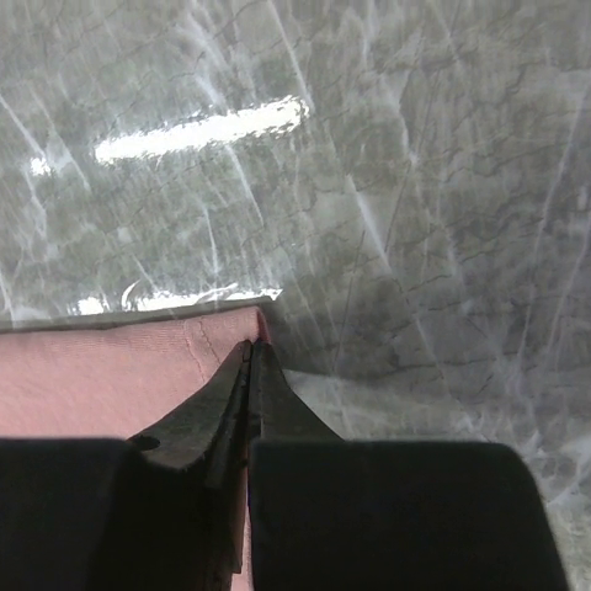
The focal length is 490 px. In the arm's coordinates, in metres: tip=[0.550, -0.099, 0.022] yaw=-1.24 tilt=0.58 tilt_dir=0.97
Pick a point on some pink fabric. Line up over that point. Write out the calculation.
Pink fabric: pixel (76, 382)
Spot straight below the gripper: (257, 347)
Gap right in the picture ≈ -0.079 m
Gap up in the picture ≈ -0.032 m
Picture right, in the arm's axes = (cos(yaw), sin(yaw)) = (cos(-1.24), sin(-1.24)) = (0.325, -0.946)
Picture up, in the arm's axes = (-sin(yaw), cos(yaw)) = (0.946, 0.325)
Move = gap right × picture right + gap up × picture up = -0.079 × (0.325, -0.946) + (-0.032) × (0.946, 0.325) = (-0.056, 0.064) m
Target = tip + move = (0.550, -0.099) + (-0.056, 0.064) = (0.494, -0.035) m
Length of the move = √((-0.056)² + 0.064²) = 0.085 m
Already lined up (within 0.02 m)? 0.085 ≥ 0.02, so no
